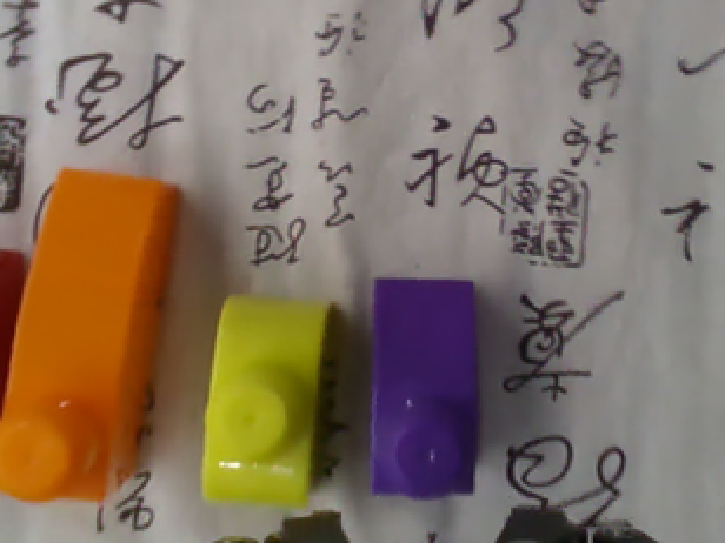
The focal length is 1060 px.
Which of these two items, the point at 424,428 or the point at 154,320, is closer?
the point at 424,428

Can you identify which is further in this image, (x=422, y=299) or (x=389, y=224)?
(x=389, y=224)

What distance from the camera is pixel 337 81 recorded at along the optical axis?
0.343 m

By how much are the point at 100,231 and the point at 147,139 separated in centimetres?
4.2

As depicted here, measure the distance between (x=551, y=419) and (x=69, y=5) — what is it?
20.4 centimetres

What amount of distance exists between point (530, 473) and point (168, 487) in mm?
116

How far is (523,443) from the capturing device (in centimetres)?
34.4

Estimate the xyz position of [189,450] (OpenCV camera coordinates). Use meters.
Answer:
(-0.055, 0.057, 0.346)

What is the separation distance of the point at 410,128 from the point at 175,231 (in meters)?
0.082

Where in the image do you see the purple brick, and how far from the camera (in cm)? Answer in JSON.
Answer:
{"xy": [427, 386], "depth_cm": 30.7}

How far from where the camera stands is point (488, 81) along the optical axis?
0.342 m

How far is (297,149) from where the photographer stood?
34.4cm

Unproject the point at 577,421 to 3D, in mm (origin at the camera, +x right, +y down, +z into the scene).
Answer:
(70, 49, 343)

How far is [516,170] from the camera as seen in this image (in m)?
0.343

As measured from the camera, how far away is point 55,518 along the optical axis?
0.347 metres

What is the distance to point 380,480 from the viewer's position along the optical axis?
30.2 centimetres

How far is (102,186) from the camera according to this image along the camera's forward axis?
324 millimetres
